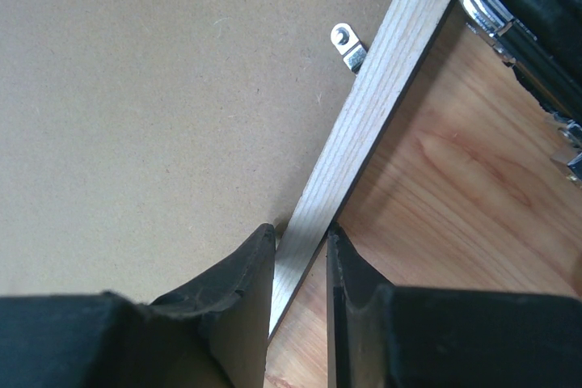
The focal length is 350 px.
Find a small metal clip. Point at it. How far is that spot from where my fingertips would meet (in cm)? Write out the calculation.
Where the fingertips would meet: at (296, 234), depth ≈ 14.9 cm
Small metal clip: at (345, 40), depth ≈ 12.2 cm
Forward = object depth − fingertip depth = 12.2 − 14.9 = -2.7 cm
Right of the fingertips ≈ 1.8 cm
Down from the fingertips ≈ -7.2 cm
Distance = √(forward² + right² + down²) = √((-2.7)² + 1.8² + (-7.2)²) = 7.9 cm
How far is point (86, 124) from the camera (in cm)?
17.9
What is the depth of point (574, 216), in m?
0.118
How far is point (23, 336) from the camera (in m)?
0.032
